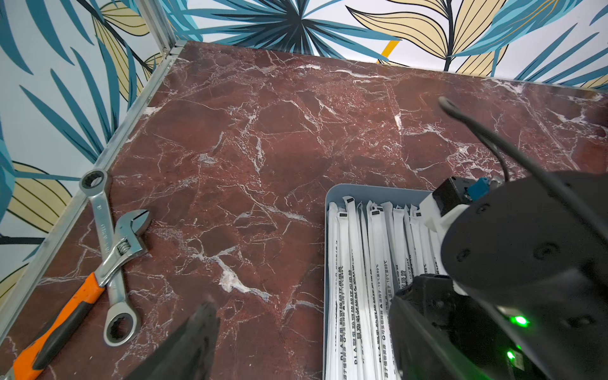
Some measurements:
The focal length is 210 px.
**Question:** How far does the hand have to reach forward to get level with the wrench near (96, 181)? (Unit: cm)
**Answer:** 21.8 centimetres along the approach axis.

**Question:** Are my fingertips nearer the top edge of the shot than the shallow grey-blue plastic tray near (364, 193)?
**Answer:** No.

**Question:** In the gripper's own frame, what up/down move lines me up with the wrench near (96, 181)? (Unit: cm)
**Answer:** The up/down offset of the wrench near (96, 181) from the tool axis, in the gripper frame, is 4.2 centimetres down.

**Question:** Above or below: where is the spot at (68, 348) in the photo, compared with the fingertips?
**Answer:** The spot at (68, 348) appears below the fingertips in the photo.

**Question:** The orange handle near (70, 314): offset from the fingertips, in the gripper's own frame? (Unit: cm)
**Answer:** Move 25.0 centimetres left, 12.8 centimetres down and 8.5 centimetres forward.

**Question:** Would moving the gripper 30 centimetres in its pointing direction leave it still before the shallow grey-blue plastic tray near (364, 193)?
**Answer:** No.

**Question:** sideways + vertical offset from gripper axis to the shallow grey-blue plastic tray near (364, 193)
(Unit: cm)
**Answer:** It's 8.4 centimetres right and 5.0 centimetres down.

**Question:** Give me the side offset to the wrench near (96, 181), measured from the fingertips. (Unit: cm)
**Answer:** Estimate: 30.1 centimetres left.

